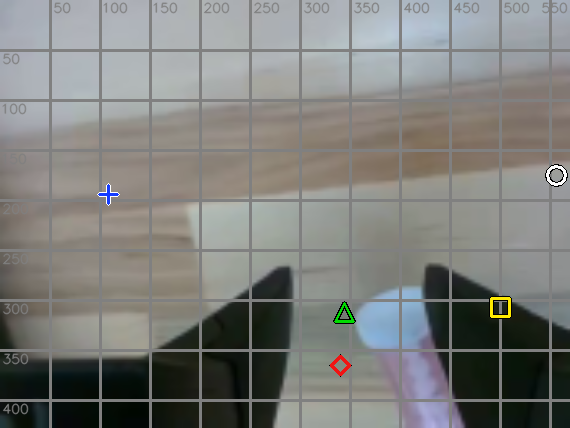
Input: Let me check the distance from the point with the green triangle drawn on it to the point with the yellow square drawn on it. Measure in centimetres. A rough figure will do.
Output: Best guess: 7 centimetres.
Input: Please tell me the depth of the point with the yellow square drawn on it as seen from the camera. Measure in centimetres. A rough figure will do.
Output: Close to 7 centimetres.
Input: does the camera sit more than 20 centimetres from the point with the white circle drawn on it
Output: no
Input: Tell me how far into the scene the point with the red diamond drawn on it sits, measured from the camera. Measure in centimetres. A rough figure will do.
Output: Maybe 15 centimetres.
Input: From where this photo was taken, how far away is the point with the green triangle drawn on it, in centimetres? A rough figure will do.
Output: Close to 14 centimetres.
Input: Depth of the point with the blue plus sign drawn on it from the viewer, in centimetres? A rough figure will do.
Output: It's roughly 16 centimetres from the lens.
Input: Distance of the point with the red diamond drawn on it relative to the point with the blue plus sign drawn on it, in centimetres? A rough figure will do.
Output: My estimate is 11 centimetres.
